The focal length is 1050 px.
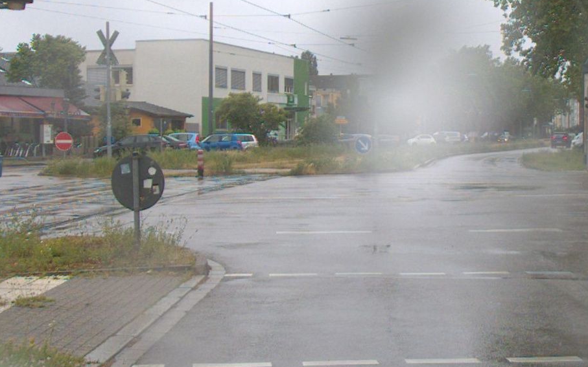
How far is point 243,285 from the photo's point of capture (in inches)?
403

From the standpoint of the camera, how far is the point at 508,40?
55.2 meters

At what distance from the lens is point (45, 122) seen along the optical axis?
7428 centimetres

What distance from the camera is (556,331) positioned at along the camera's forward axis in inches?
313

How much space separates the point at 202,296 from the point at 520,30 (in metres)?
49.3

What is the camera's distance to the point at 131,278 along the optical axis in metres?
10.6

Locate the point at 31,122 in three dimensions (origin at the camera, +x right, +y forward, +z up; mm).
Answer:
(-16972, 68902, 3804)

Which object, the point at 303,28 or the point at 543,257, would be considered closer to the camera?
the point at 543,257

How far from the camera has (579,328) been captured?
8254 mm

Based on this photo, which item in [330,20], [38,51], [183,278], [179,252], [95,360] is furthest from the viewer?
[38,51]

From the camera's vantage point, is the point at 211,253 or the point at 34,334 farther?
the point at 211,253

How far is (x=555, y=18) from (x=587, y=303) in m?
41.2

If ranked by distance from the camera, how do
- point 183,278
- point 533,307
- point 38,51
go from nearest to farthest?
point 533,307, point 183,278, point 38,51

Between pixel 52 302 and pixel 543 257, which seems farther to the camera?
pixel 543 257

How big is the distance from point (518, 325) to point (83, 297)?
3.78 m

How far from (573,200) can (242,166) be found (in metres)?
23.0

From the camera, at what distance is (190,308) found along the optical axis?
912 centimetres

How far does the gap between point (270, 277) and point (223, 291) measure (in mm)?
1043

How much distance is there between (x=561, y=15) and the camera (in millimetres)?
48250

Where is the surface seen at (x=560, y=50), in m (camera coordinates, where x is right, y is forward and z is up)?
(15.35, 59.19, 7.27)

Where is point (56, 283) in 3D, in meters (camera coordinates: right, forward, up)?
(-2.26, 10.24, -0.91)

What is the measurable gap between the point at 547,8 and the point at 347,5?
16.6 metres

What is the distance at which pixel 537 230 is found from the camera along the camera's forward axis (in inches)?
614
